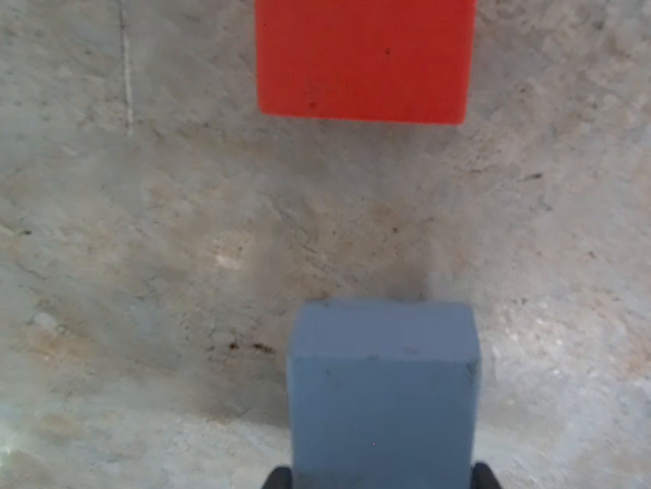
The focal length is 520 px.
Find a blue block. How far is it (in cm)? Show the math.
Location: (391, 428)
Edge pixels: (293, 465), (470, 465)
Size in pixels = 470 - 293 = 177 px
Real size: about 2.7 cm
Distance from the camera = focal length * real size / size in pixels = 520 * 2.7 / 177 = 7.9 cm
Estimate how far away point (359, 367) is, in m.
0.075
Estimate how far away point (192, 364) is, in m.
0.100
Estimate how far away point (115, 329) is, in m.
0.097
